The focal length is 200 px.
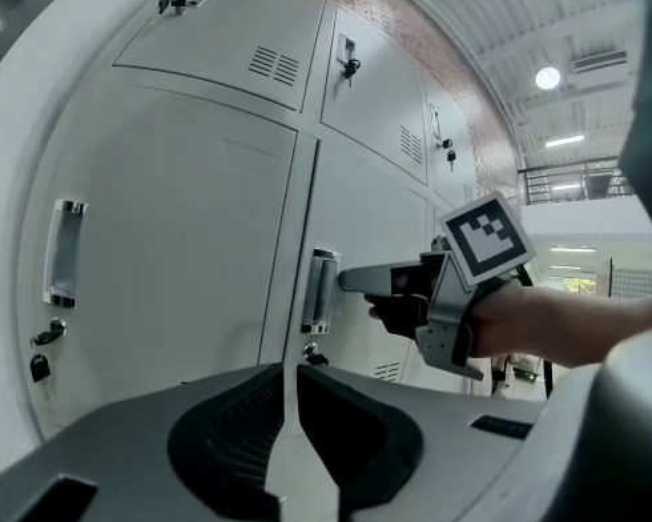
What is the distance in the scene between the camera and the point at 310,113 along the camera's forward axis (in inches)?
10.67

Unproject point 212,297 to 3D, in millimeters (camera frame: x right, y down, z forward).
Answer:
(-115, 38, 182)

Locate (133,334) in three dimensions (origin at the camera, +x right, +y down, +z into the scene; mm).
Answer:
(-183, 74, 135)

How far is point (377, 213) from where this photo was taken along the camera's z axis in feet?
1.04

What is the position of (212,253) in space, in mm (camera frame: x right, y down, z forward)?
(-117, -8, 186)

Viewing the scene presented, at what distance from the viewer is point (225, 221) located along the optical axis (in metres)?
0.20

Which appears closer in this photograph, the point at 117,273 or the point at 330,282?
the point at 117,273

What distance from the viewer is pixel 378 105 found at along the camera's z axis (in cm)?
35.5

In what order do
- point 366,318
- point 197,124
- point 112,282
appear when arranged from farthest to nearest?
point 366,318
point 197,124
point 112,282

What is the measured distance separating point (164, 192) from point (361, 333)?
30.4cm

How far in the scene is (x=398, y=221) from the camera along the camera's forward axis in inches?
13.58

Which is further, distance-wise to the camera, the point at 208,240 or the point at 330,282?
the point at 330,282

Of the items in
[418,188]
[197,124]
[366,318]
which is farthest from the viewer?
[418,188]

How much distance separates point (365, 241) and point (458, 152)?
0.50 metres

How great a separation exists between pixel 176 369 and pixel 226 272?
4.57 inches

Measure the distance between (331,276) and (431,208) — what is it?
29.8 centimetres

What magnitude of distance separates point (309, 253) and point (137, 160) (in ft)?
0.75

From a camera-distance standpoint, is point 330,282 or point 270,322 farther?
point 330,282

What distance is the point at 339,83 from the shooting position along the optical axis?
305 mm

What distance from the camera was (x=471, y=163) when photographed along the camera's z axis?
0.57m

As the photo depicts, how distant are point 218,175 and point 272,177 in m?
0.06

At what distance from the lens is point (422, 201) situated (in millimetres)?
394

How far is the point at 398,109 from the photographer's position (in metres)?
0.39
